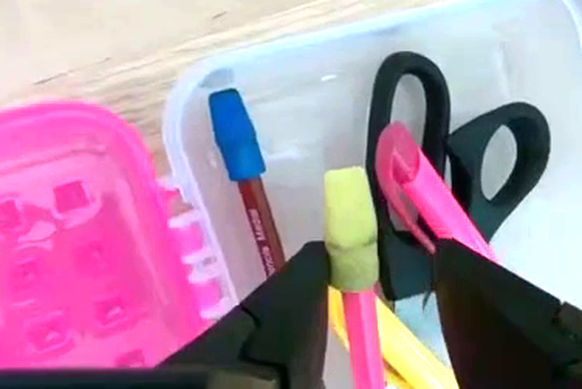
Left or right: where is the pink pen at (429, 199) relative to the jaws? Right, that's it.
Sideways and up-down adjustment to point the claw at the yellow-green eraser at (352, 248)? Just 0.6 centimetres left and 0.3 centimetres up.
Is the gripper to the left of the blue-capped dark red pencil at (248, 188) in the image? No.
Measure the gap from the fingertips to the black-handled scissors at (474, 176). It measures 6.9 centimetres.
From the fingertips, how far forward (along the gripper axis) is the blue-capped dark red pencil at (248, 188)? Roughly 3.8 centimetres ahead of the tips.
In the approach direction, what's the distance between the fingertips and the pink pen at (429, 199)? Around 4.0 centimetres forward.
